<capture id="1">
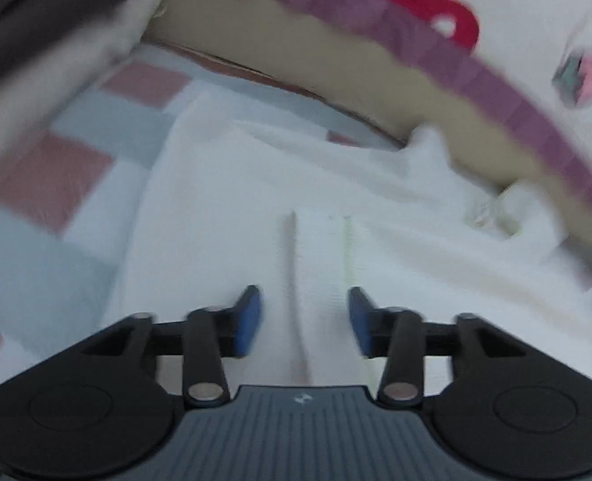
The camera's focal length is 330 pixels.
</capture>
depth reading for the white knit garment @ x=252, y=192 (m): 0.189
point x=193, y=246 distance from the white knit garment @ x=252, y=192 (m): 0.049
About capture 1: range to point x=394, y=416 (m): 0.055
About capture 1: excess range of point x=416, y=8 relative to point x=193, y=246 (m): 0.064
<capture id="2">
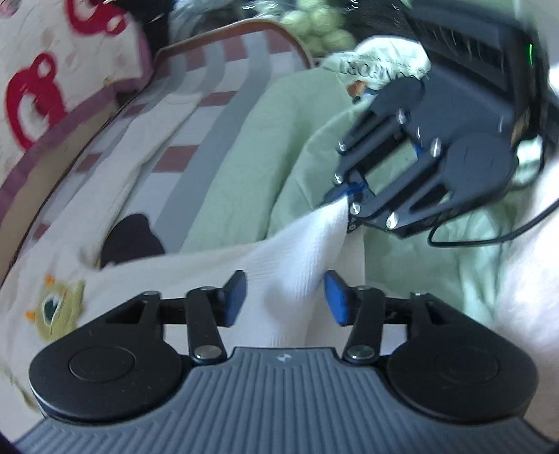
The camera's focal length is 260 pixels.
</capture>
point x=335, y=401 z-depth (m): 0.043
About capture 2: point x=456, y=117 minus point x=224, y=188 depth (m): -0.203
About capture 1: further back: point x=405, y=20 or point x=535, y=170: point x=535, y=170
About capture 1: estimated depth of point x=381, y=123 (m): 0.329
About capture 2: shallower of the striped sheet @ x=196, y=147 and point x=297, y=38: striped sheet @ x=196, y=147
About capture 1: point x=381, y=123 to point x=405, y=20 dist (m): 0.117
